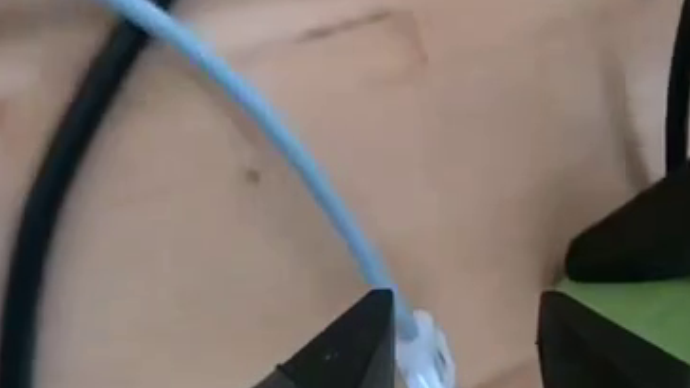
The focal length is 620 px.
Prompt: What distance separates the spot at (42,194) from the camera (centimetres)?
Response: 9.5

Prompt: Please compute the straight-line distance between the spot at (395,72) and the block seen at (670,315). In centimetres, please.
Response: 7.8

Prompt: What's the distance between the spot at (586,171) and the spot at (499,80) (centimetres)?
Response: 3.3

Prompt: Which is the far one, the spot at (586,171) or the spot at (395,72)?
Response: spot at (586,171)

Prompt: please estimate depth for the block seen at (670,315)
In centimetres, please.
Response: 12.5

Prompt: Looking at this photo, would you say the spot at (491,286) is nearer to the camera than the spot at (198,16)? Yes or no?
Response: No.

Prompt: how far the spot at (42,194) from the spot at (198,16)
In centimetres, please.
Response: 3.6

